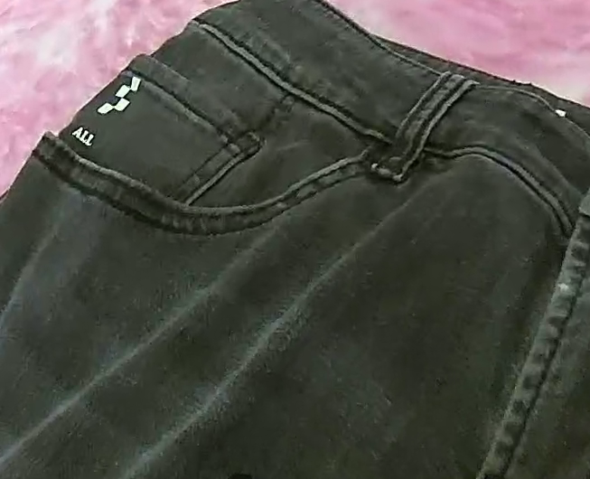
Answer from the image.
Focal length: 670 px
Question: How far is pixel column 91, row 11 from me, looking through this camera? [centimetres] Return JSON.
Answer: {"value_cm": 33.8}

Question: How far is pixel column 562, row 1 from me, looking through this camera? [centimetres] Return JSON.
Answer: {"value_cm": 29.1}

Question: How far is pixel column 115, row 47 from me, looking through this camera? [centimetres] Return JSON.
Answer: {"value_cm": 31.5}

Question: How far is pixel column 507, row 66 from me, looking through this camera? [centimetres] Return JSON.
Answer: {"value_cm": 26.9}

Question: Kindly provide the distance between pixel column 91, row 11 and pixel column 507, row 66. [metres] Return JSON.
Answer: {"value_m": 0.216}

